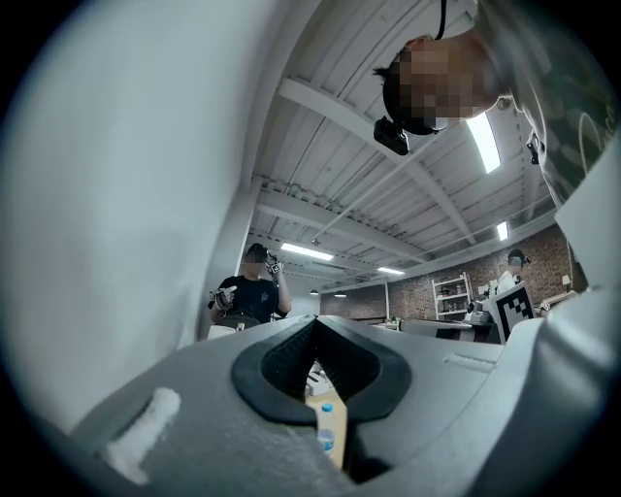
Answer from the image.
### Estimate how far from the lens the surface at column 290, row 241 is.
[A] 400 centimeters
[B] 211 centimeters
[A] 400 centimeters

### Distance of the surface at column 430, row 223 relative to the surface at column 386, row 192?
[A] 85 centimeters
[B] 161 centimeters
[B] 161 centimeters

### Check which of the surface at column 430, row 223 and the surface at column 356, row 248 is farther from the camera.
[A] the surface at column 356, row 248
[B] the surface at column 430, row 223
[A] the surface at column 356, row 248

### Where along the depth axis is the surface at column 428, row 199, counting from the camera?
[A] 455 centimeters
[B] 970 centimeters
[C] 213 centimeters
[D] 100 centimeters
[C] 213 centimeters

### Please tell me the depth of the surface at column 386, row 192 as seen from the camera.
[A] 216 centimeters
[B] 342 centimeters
[A] 216 centimeters

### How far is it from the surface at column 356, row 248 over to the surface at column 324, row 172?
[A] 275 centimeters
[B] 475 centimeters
[A] 275 centimeters

